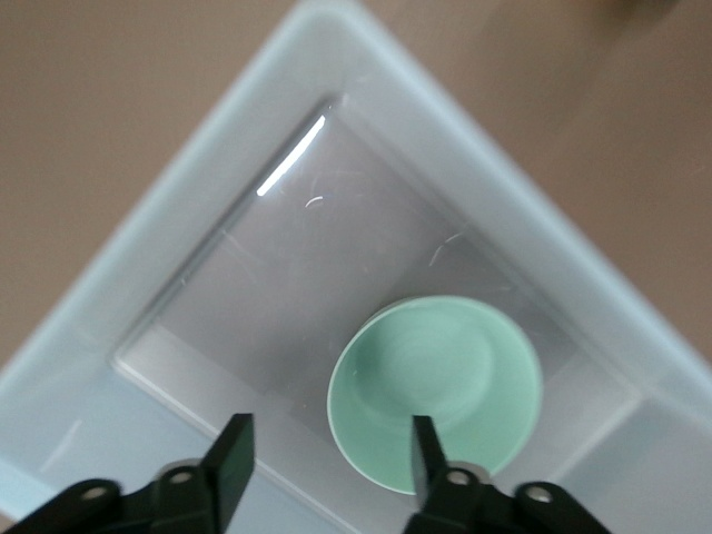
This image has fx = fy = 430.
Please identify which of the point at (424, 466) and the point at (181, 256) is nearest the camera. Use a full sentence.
Measured from the camera, the closer of the point at (424, 466) and the point at (181, 256) is the point at (424, 466).
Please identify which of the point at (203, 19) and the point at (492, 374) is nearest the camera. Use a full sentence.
Measured from the camera, the closer of the point at (203, 19) and the point at (492, 374) is the point at (203, 19).
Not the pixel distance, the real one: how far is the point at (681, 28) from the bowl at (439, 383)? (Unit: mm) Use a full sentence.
From the point at (681, 28) to the bowl at (439, 383) it is 249 millimetres.
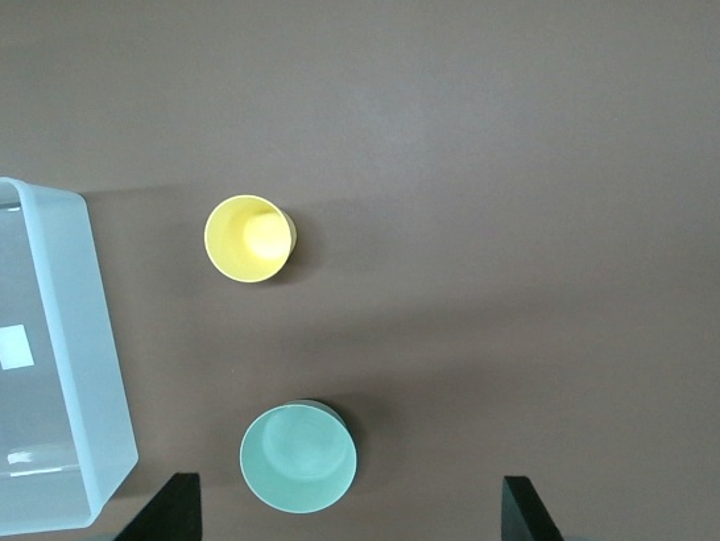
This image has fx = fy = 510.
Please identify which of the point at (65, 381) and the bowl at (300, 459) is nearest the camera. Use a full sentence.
Measured from the camera, the closer of the point at (65, 381) and the bowl at (300, 459) is the point at (65, 381).
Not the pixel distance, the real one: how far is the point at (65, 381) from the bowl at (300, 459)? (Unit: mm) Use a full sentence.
From the point at (65, 381) to the bowl at (300, 459) it is 241 millimetres.
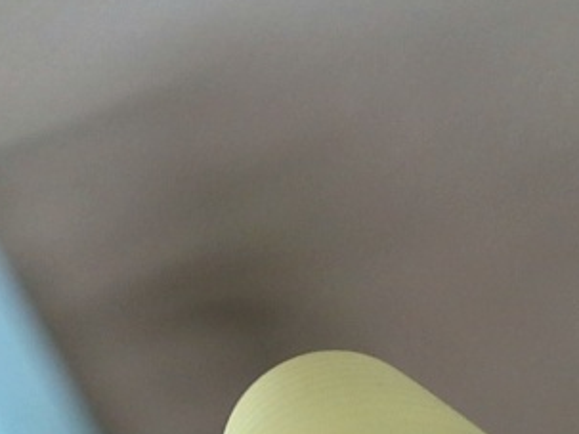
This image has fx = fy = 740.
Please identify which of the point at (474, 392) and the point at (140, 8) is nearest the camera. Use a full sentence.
Measured from the camera, the closer of the point at (474, 392) and the point at (140, 8) is the point at (140, 8).
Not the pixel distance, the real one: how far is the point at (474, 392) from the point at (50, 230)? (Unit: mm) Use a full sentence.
From the point at (474, 392) to the point at (50, 230) it is 204 millimetres.
